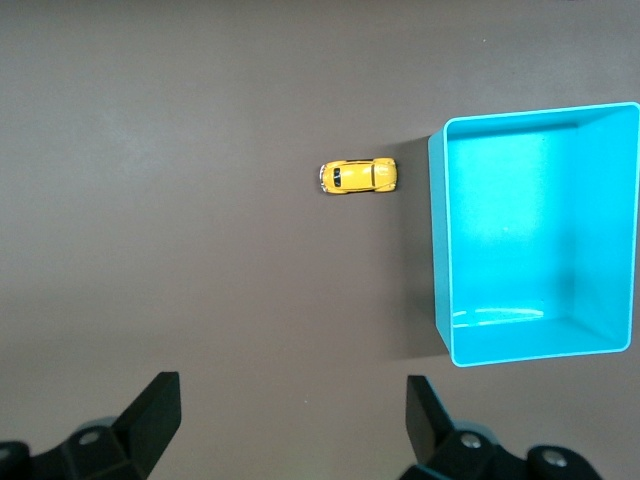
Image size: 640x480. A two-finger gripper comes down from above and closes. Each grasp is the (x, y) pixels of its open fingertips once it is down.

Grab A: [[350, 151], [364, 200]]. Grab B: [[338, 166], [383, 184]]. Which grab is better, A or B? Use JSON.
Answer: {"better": "A", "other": "too_narrow"}

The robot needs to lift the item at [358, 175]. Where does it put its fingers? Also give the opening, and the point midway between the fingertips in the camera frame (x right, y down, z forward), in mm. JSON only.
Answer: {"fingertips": [[356, 153], [358, 197]], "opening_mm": 64, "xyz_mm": [52, -98, 579]}

